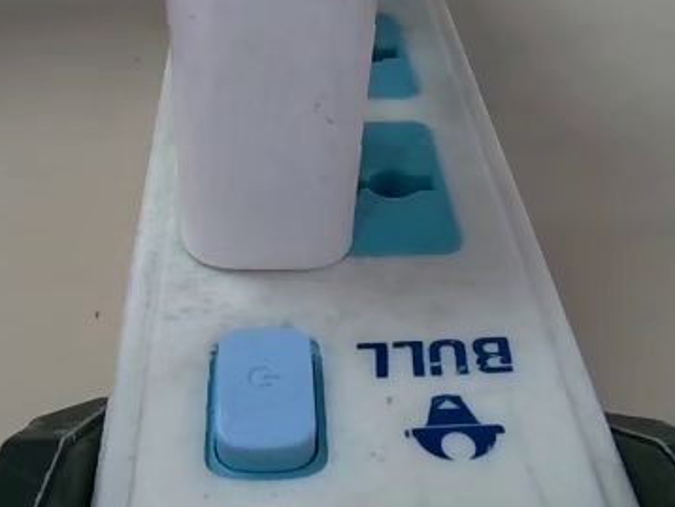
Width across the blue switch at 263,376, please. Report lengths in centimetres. 1.1 centimetres
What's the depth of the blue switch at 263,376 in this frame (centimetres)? 8.0 centimetres
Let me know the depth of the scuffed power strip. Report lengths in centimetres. 7.4 centimetres
